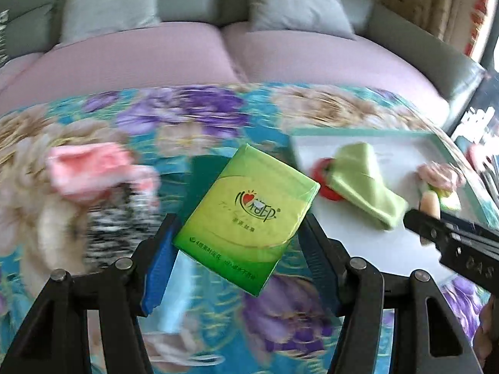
[request] Estimate the green tissue pack's real width, not how big it looks in the image. (in inches)
[reply] ~1.7 inches
[request] Determine whether the green tissue pack or the pink fluffy cloth at (94, 170) is closer to the camera.
[reply] the green tissue pack
[request] How distant is the black-and-white cloth at (117, 223) from the green tissue pack at (247, 216) (inches)?
[reply] ~4.6 inches
